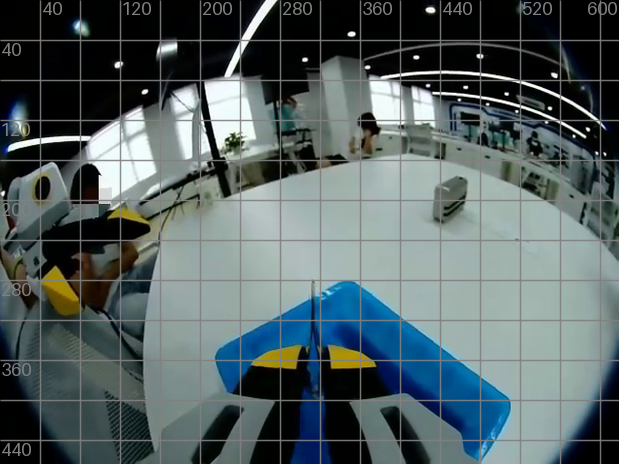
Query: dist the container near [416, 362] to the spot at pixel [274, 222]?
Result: ~341 mm
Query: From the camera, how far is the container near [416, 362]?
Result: ~112 mm
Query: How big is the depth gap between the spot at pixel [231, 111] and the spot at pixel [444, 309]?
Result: ~2949 mm
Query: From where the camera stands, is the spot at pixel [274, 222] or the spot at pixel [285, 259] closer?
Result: the spot at pixel [285, 259]
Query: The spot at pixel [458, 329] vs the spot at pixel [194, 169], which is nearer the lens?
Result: the spot at pixel [458, 329]
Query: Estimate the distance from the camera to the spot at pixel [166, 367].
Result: ~150 mm
